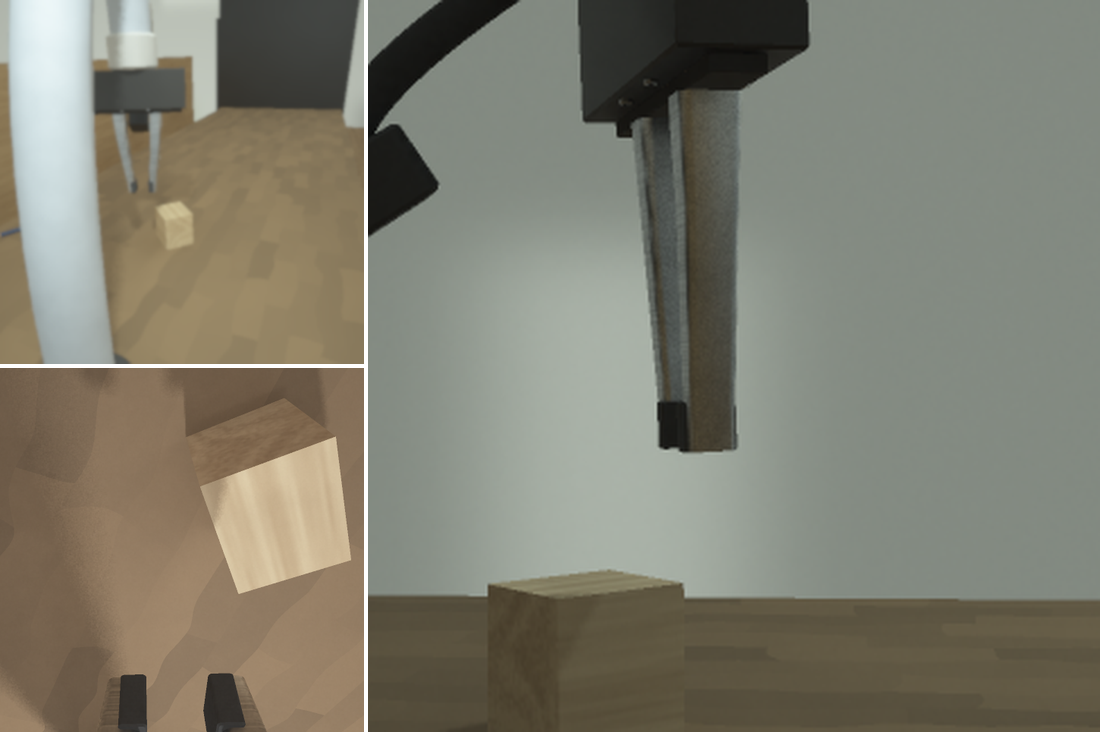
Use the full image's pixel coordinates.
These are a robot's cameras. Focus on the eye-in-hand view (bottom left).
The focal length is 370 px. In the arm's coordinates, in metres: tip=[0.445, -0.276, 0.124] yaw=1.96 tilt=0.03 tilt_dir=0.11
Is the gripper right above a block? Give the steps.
Block: at (273, 494)
Where the gripper would land: (162, 522)
Gap right in the image ≈ 0.035 m
Gap up in the image ≈ 0.042 m
Image right, in the arm's axes = (cos(yaw), sin(yaw)) = (cos(1.96), sin(1.96)) = (-0.379, 0.925)
Image up, in the arm's axes = (-sin(yaw), cos(yaw)) = (-0.925, -0.379)
Move = gap right × image right + gap up × image up = 0.035 × (-0.379, 0.925) + 0.042 × (-0.925, -0.379) = (-0.052, 0.016) m
Target = tip + move = (0.445, -0.276) + (-0.052, 0.016) = (0.393, -0.260) m
Distance to move = √((-0.052)² + 0.016²) = 0.054 m
Lined up (within 0.02 m)? 0.054 ≥ 0.02, so no
